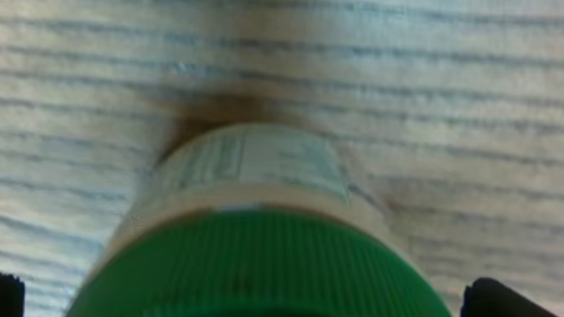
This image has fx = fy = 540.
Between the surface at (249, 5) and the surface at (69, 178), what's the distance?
~67 mm
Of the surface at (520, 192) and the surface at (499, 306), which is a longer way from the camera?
The surface at (520, 192) is further.
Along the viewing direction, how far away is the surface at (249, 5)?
130 mm from the camera.
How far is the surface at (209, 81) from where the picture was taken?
About 135 mm.
